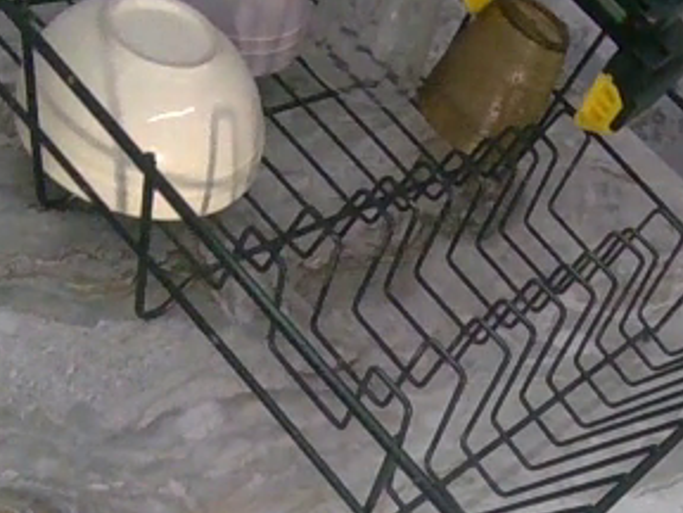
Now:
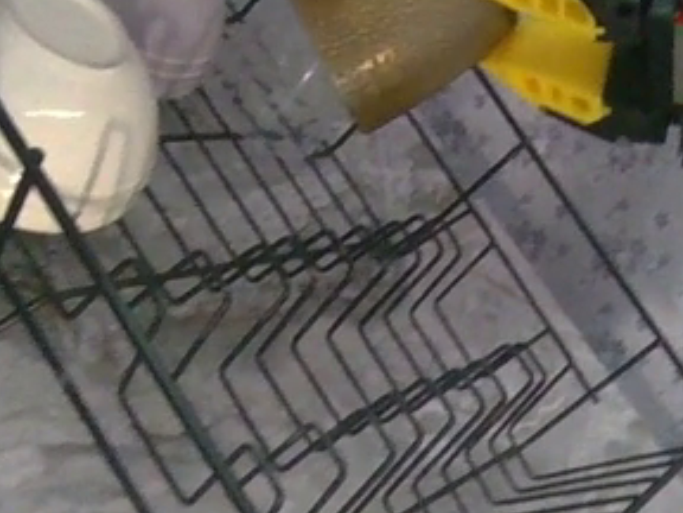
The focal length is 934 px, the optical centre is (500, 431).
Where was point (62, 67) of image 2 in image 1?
[165, 74]
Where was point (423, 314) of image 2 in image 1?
[538, 219]
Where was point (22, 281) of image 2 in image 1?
[177, 264]
